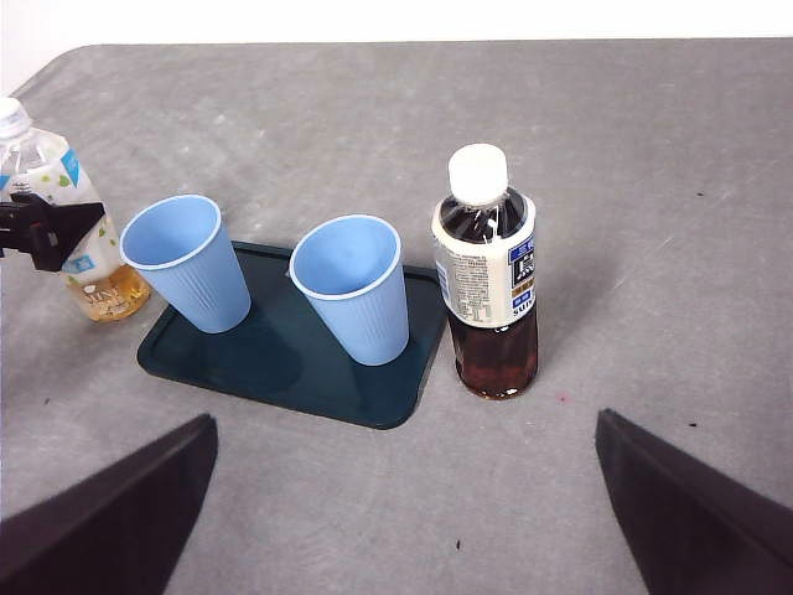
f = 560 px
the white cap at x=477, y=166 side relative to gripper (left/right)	right
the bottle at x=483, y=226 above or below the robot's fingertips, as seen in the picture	above
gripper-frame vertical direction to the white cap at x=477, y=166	up
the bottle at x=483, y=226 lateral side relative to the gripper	right
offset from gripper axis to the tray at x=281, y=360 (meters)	left 0.11 and down 0.15
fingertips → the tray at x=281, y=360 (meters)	0.38
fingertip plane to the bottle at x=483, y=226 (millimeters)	195
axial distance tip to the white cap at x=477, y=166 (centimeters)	19
